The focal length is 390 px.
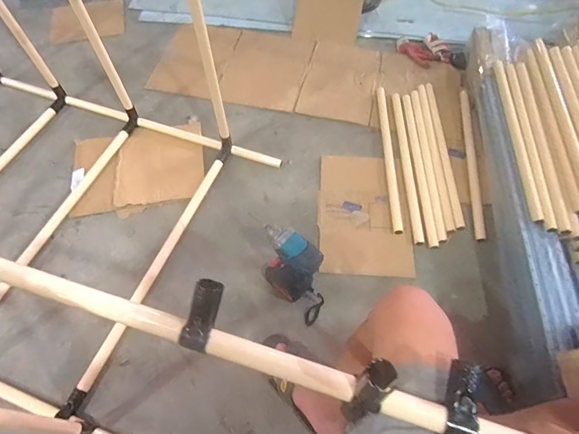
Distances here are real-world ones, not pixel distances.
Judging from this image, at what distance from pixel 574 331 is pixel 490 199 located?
0.402 m

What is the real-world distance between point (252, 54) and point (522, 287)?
120.9cm

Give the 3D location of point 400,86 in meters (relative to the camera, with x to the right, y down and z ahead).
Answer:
(0.385, -0.454, 1.360)

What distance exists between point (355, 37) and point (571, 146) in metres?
0.877

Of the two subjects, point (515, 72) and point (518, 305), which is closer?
point (518, 305)

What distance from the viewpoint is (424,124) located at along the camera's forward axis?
4.254ft

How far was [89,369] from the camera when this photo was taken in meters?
0.907

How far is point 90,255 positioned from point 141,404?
42.6cm

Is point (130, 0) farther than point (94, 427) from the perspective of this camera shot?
Yes

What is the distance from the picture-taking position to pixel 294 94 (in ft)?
4.579

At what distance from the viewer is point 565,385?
70.8 cm

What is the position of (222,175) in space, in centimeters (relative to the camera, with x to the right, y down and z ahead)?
(-20.4, -12.8, 119.9)

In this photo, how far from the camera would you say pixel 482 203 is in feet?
3.688

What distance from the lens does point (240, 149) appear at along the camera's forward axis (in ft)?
4.053

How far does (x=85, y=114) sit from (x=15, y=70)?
0.520 metres

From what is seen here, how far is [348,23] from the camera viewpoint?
152.7cm

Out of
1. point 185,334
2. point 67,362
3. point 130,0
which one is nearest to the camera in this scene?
point 185,334

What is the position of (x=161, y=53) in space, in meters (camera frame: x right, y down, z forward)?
(-0.471, -0.603, 1.439)

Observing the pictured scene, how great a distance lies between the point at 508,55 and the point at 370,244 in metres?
0.770

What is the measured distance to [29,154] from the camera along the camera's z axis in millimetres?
1241

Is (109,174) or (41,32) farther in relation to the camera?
(41,32)

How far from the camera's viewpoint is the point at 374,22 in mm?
1584

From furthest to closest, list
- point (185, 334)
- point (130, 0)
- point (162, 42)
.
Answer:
point (130, 0), point (162, 42), point (185, 334)
